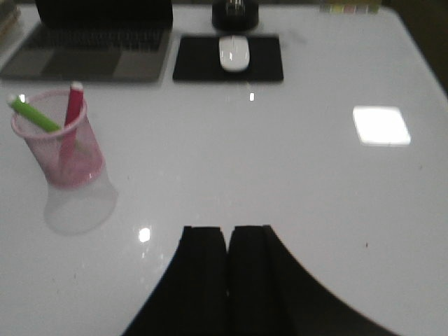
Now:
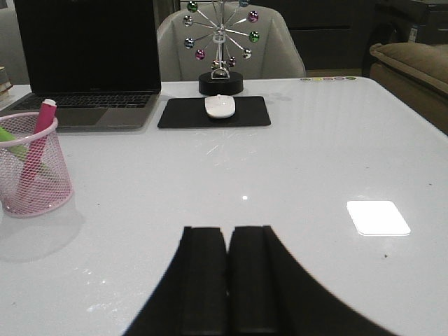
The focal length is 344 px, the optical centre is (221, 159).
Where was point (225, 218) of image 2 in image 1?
[238, 195]
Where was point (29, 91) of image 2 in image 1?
[37, 18]
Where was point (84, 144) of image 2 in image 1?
[104, 100]
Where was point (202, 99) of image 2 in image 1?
[216, 40]
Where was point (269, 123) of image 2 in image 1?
[282, 78]
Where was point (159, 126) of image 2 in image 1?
[174, 78]
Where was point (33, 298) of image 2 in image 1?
[90, 269]
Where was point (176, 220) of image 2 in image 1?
[196, 196]
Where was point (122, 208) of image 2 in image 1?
[149, 182]
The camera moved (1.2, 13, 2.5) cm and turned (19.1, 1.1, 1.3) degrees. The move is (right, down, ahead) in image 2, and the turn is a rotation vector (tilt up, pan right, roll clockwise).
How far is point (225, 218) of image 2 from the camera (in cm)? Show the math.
Match in image 1: (238, 195)
Lens distortion: small
With the camera's turn undone = (238, 195) rotated by (-19.1, -1.1, -1.3) degrees = (235, 319)
Disparity in y = 319 - 218 = 101 px
Pixels from centre = 319 - 159 = 160 px
Depth = (focal length * move down - pixels from centre * move ahead) / disparity = (344 * 13 - 160 * 2.5) / 101 = (4472 - 400) / 101 = 4072 / 101 = 40.3 cm
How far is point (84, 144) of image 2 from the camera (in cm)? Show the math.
Match in image 1: (104, 100)
Lens distortion: small
With the camera's turn undone = (104, 100) rotated by (-19.1, -1.1, -1.3) degrees = (97, 219)
Disparity in y = 219 - 144 = 75 px
Pixels from centre = 219 - 159 = 60 px
Depth = (focal length * move down - pixels from centre * move ahead) / disparity = (344 * 13 - 60 * 2.5) / 75 = (4472 - 150) / 75 = 4322 / 75 = 57.6 cm
